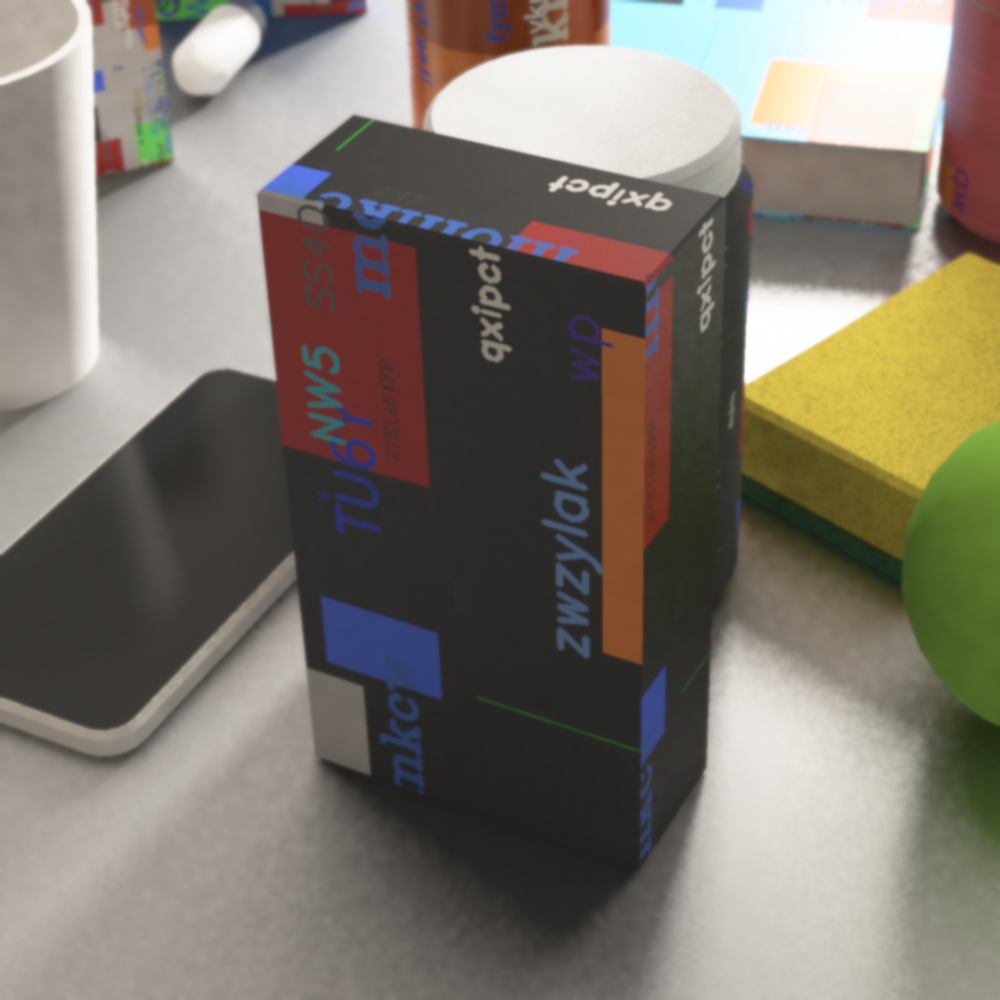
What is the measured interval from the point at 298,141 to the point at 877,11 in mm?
213

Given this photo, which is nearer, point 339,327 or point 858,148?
point 339,327

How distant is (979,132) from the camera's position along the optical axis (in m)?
0.72

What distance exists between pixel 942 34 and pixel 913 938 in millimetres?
402

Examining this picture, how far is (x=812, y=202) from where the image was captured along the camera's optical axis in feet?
2.48

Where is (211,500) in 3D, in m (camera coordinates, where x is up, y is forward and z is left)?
(0.000, 0.627, 0.079)

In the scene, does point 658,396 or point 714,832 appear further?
point 714,832

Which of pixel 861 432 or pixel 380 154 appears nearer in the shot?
pixel 380 154

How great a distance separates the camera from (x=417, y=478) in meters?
0.48

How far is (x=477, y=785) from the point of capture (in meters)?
0.53

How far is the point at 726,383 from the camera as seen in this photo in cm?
55.1

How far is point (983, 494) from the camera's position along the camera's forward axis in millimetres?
518

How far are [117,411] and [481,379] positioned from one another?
24.4cm

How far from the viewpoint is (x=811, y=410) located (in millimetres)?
613

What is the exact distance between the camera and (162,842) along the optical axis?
53.3 centimetres

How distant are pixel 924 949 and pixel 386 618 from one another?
0.457ft

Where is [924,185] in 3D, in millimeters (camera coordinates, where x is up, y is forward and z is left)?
(107, 773, -144)
